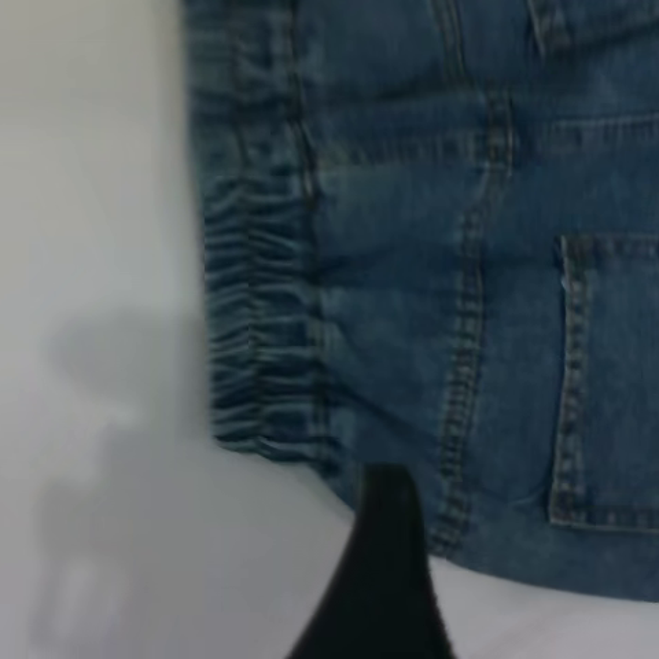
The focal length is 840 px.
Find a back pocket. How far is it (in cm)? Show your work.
Pixel: (644, 424)
Opposite edges: (640, 236), (640, 530)
Span in pixels = 530 - 236 = 294 px
Actual span ≈ 11.9 cm
Depth = focal length × actual span / span in pixels = 840 × 11.9 / 294 = 34.0 cm
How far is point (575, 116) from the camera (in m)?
0.334
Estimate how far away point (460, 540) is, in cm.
32.9
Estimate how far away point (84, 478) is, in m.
0.320
